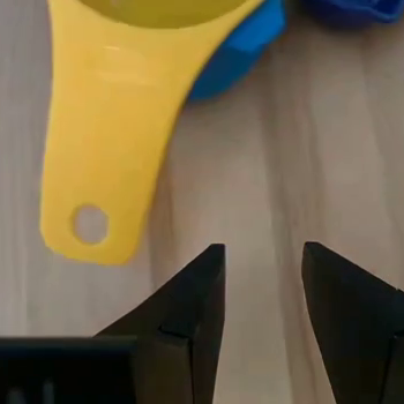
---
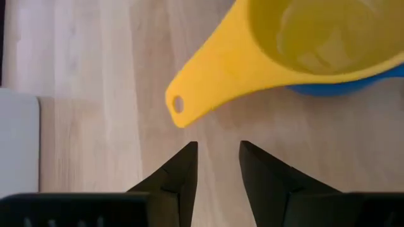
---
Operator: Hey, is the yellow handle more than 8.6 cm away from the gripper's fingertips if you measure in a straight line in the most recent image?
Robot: no
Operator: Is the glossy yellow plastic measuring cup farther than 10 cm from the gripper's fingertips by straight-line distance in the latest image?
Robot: no
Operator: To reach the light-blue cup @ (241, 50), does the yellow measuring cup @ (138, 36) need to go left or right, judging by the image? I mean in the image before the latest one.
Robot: right
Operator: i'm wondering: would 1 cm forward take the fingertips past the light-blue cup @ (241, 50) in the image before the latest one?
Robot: no
